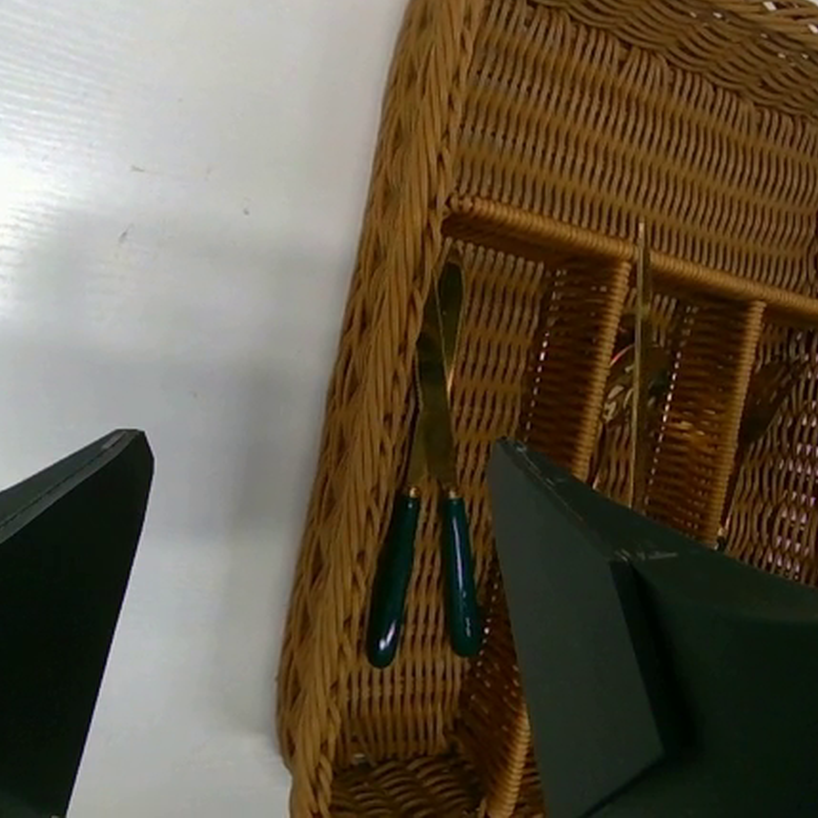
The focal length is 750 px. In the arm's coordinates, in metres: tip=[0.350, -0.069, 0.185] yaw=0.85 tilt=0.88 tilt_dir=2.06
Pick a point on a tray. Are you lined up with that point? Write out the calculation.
Tray: at (372, 342)
Where the gripper would land, going straight down: (167, 376)
Offset right in the image ≈ 0.068 m
Offset up in the image ≈ 0.015 m
Image right, in the arm's axes = (cos(yaw), sin(yaw)) = (cos(0.85), sin(0.85)) = (0.660, 0.751)
Image up, in the arm's axes = (-sin(yaw), cos(yaw)) = (-0.751, 0.660)
Move = offset right * image right + offset up * image up = 0.068 * (0.660, 0.751) + 0.015 * (-0.751, 0.660) = (0.034, 0.061) m
Target = tip + move = (0.350, -0.069) + (0.034, 0.061) = (0.384, -0.008) m
Distance to move = sqrt(0.034^2 + 0.061^2) = 0.070 m
Lined up (within 0.02 m)? 0.070 >= 0.02, so no
